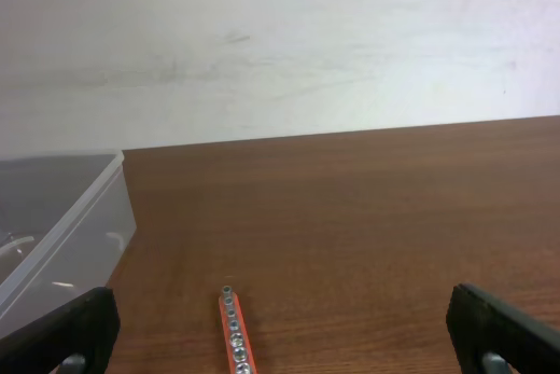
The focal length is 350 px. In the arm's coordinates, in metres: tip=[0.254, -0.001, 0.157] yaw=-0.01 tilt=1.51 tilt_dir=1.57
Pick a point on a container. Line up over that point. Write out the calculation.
Container: at (39, 223)
Where the gripper would land: below the picture
Gap right in the picture ≈ -0.307 m
Gap up in the picture ≈ 0.269 m
Picture right, in the arm's axes = (cos(yaw), sin(yaw)) = (cos(-0.01), sin(-0.01)) = (1.000, -0.010)
Picture up, in the arm's axes = (-sin(yaw), cos(yaw)) = (0.010, 1.000)
Move = gap right × picture right + gap up × picture up = -0.307 × (1.000, -0.010) + 0.269 × (0.010, 1.000) = (-0.304, 0.272) m
Goal = tip + move = (0.254, -0.001) + (-0.304, 0.272) = (-0.050, 0.271) m
Distance to move = √((-0.304)² + 0.272²) = 0.408 m
Already lined up (within 0.02 m)? 0.408 ≥ 0.02, so no
